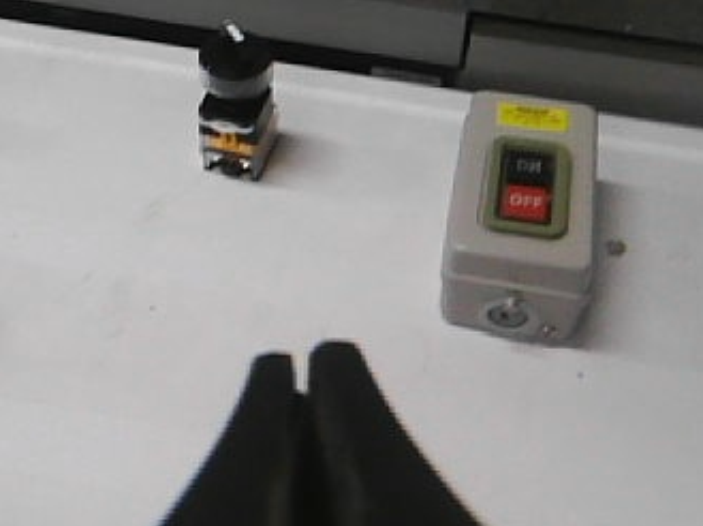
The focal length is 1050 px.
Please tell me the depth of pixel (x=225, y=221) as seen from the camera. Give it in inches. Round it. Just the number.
19
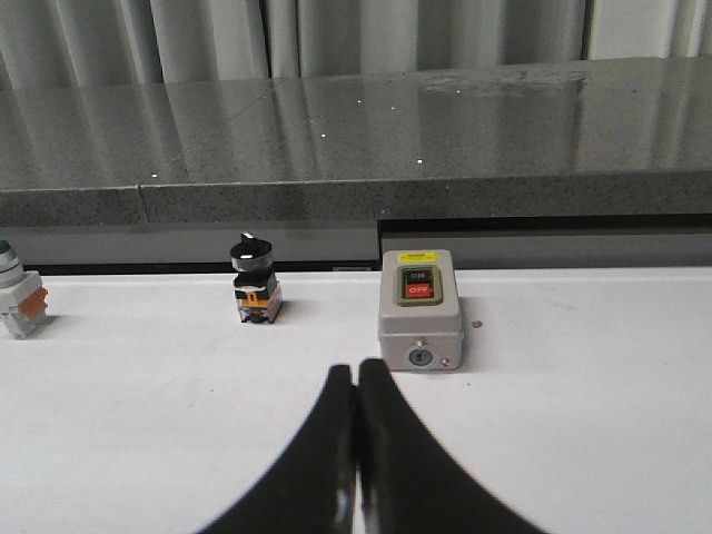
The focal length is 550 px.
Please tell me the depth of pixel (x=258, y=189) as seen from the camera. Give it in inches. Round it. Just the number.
20
